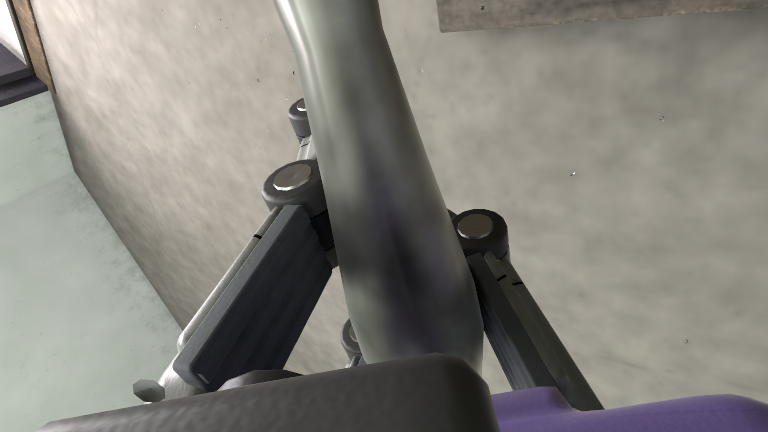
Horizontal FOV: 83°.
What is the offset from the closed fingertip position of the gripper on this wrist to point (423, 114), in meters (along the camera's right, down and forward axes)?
(0.080, -0.190, 0.723)

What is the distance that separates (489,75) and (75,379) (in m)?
2.585

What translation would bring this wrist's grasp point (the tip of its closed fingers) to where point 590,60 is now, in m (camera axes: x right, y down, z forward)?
(0.315, -0.222, 0.508)

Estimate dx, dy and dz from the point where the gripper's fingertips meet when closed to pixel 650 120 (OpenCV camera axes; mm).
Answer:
(408, -131, 510)

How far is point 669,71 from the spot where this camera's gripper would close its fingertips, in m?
0.644

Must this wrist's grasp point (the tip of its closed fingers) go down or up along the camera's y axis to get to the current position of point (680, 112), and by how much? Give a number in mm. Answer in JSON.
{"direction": "up", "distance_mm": 137}

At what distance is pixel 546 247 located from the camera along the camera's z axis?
0.897m

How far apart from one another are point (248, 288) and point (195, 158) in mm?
1530

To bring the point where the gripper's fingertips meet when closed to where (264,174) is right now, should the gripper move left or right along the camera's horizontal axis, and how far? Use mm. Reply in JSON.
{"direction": "left", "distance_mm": 357}

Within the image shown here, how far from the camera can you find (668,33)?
0.592 metres

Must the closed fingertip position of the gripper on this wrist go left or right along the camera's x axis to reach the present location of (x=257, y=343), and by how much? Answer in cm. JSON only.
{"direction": "left", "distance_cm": 2.1}

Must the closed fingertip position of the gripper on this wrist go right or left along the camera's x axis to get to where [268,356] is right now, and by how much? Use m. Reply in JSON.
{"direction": "left", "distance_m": 0.020}

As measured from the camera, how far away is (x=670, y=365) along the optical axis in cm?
89.6

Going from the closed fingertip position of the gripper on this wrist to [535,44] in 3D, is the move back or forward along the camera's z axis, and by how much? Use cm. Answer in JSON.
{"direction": "forward", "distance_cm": 53.7}

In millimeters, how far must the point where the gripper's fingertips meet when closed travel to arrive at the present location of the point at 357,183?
84

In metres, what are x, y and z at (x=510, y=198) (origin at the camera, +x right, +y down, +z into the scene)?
(0.256, -0.035, 0.877)

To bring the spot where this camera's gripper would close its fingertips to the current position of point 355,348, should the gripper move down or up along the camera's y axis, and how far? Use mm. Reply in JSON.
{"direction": "down", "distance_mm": 52}

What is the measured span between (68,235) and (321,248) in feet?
8.532

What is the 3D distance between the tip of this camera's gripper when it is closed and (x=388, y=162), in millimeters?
84

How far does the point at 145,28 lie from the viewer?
1207 mm
